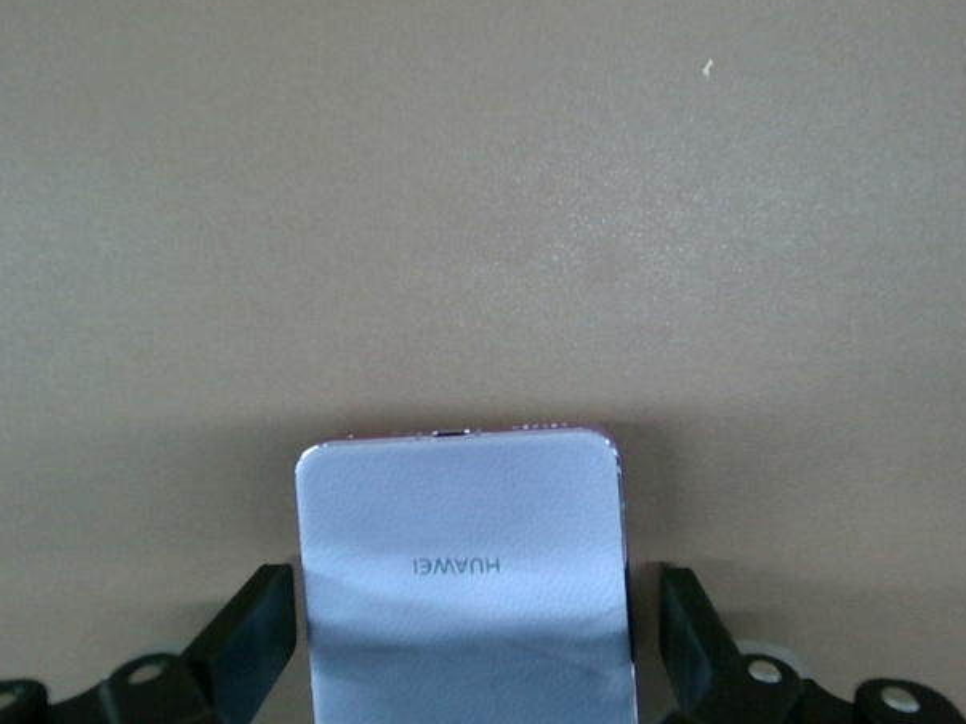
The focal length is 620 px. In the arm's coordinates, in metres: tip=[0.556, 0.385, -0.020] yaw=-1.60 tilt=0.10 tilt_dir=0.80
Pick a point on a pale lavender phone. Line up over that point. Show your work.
Pale lavender phone: at (465, 550)
Where the gripper would land: (478, 581)
Error right in the image: about 0.001 m
Error up in the image: about 0.018 m
Image right, in the arm's axes = (cos(yaw), sin(yaw)) = (cos(-1.60), sin(-1.60)) = (-0.029, -1.000)
Image up, in the arm's axes = (-sin(yaw), cos(yaw)) = (1.000, -0.029)
Move = error right * image right + error up * image up = 0.001 * (-0.029, -1.000) + 0.018 * (1.000, -0.029) = (0.018, -0.002) m
Target = tip + move = (0.556, 0.385) + (0.018, -0.002) = (0.574, 0.383) m
Distance to move = sqrt(0.018^2 + (-0.002)^2) = 0.018 m
Lined up before the move (within 0.02 m)? 0.018 < 0.02, so yes
